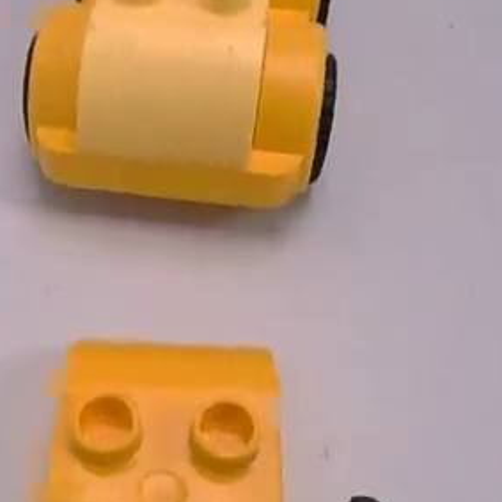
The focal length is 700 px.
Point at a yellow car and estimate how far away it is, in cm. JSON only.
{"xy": [185, 78], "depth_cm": 12.0}
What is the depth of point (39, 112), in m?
0.130
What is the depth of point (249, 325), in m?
0.133
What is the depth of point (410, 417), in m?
0.122
